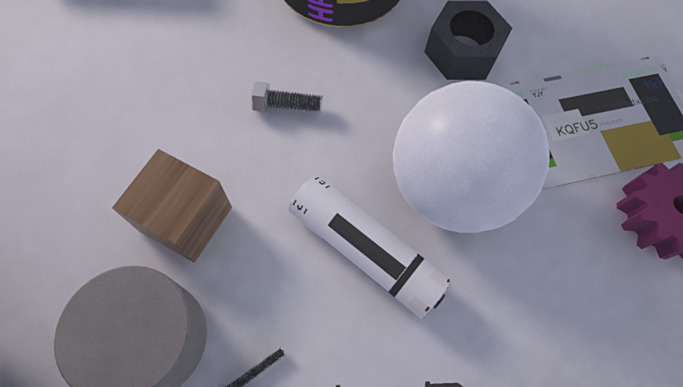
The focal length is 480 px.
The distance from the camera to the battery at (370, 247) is 17 cm.
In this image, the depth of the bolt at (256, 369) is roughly 17 cm.
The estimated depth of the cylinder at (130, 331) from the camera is 15 cm.
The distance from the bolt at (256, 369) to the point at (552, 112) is 17 cm.
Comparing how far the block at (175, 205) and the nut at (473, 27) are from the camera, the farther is the nut.
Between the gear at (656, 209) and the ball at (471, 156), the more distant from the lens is the gear.
